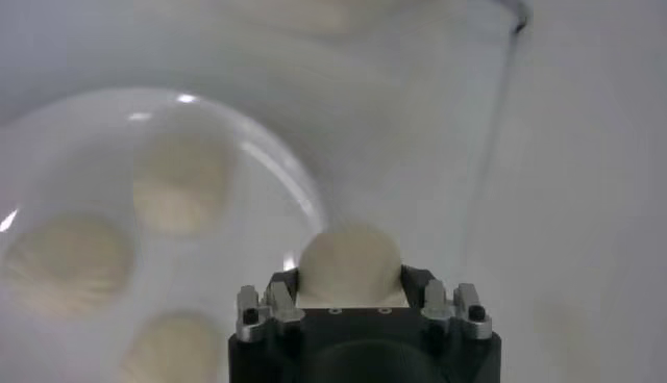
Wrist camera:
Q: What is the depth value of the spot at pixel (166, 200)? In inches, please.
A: 12.5 in
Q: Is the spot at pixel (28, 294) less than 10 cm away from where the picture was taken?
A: No
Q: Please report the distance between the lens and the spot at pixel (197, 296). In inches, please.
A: 13.2 in
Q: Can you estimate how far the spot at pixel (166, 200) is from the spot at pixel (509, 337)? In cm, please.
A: 49.5 cm
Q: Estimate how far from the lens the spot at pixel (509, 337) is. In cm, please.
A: 50.2 cm
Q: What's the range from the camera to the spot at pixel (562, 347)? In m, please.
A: 0.547 m
